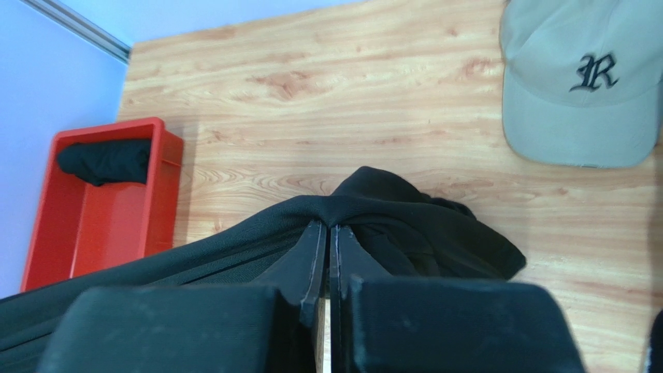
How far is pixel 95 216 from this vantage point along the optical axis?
68.5 centimetres

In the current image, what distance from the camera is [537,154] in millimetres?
421

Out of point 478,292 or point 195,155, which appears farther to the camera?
point 195,155

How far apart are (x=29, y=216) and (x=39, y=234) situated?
2.01 inches

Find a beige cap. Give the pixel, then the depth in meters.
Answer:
[580,86], 0.379 meters

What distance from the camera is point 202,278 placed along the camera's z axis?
16.0 cm

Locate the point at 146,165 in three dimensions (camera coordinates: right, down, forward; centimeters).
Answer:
(-32.1, -3.6, 59.2)

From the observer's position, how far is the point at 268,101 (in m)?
0.603

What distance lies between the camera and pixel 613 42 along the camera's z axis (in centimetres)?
35.7

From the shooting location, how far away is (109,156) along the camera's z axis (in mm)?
620

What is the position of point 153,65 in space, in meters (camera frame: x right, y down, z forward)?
(-0.384, -0.265, 0.732)

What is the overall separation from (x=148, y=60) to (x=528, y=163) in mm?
773

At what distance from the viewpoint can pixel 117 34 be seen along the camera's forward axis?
748 mm

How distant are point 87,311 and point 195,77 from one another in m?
0.730

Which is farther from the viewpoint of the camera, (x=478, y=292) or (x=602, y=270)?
(x=602, y=270)

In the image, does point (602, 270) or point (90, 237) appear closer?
point (602, 270)

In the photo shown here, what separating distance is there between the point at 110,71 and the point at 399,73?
2.252 feet

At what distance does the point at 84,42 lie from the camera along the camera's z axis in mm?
728
